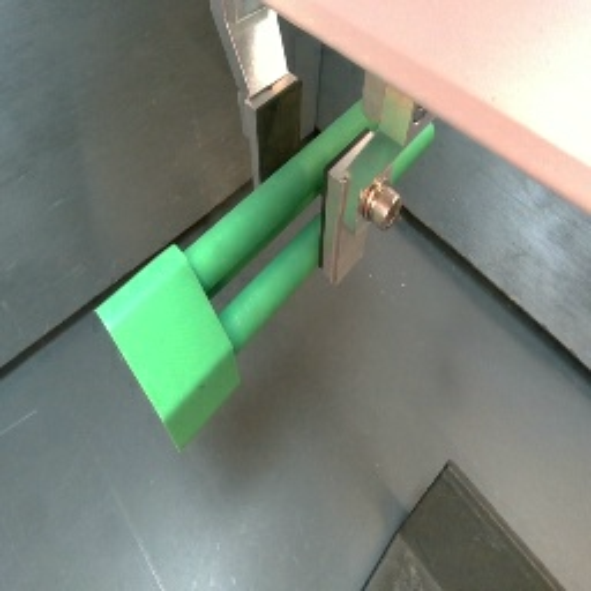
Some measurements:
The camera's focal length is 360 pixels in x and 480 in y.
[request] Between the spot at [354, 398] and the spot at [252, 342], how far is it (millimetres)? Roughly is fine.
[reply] 71 millimeters
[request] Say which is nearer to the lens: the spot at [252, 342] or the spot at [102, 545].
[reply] The spot at [102, 545]
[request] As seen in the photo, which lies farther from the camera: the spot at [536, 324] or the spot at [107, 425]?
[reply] The spot at [536, 324]
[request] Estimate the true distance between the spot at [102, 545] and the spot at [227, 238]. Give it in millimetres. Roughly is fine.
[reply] 153 millimeters
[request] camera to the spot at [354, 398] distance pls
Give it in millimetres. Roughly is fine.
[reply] 226 millimeters
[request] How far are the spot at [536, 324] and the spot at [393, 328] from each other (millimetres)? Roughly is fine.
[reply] 104 millimeters
